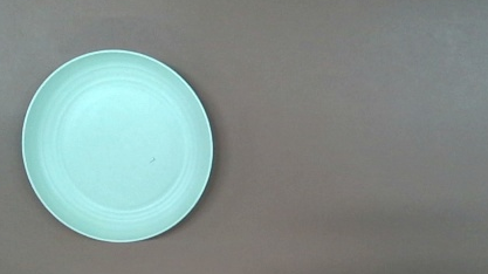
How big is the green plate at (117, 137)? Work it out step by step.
Actual span: about 22.7 cm
Edge pixels: (117, 50), (117, 241)
Apparent span = 241 - 50 = 191 px
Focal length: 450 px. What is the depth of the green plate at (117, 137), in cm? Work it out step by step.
Distance = focal length * actual span / apparent span = 450 * 22.7 / 191 = 53.5 cm
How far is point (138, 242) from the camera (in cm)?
58.0
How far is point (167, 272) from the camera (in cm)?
58.6
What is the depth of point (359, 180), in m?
0.562
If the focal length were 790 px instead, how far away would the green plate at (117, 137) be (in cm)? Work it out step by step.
Distance = focal length * actual span / apparent span = 790 * 22.7 / 191 = 93.9 cm
